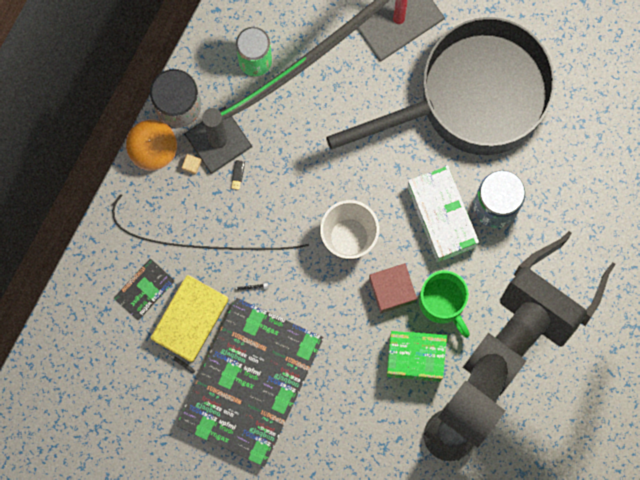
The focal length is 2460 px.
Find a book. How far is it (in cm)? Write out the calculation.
Location: (250, 381)
Edge pixels: (220, 445), (279, 317)
Span in pixels = √((279 - 220)² + (445 - 317)²) = 141 px
Actual span ≈ 21.7 cm
Distance from the camera = focal length × actual span / span in pixels = 2460 × 21.7 / 141 = 378.6 cm
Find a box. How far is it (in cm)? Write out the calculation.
Location: (416, 356)
Edge pixels: (389, 353), (444, 358)
Span in pixels = √((444 - 389)² + (358 - 353)²) = 55 px
Actual span ≈ 8.4 cm
Distance from the camera = focal length × actual span / span in pixels = 2460 × 8.4 / 55 = 375.7 cm
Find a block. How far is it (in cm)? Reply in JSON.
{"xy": [191, 164], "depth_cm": 384.5}
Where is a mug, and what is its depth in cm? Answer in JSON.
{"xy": [445, 299], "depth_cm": 383.6}
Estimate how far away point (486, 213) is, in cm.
374.1
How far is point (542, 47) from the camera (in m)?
3.77
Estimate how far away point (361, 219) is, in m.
3.83
